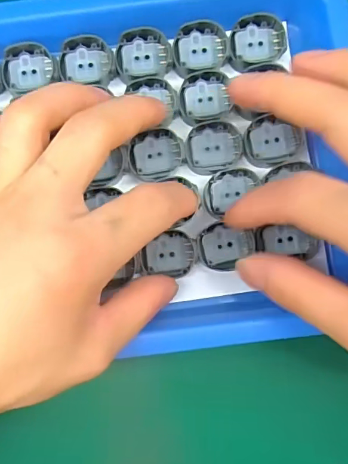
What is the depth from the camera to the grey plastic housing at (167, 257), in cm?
21.4
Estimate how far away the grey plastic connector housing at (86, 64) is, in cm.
21.9
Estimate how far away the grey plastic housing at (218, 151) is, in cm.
21.5
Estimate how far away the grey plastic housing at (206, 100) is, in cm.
21.8
